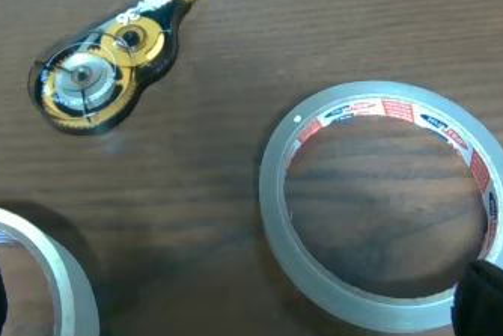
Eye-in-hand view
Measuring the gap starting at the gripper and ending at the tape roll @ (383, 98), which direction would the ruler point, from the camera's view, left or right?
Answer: right
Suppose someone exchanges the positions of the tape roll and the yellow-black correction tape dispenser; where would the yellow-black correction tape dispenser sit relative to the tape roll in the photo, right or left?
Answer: right
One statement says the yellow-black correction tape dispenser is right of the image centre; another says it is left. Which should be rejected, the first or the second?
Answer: the first
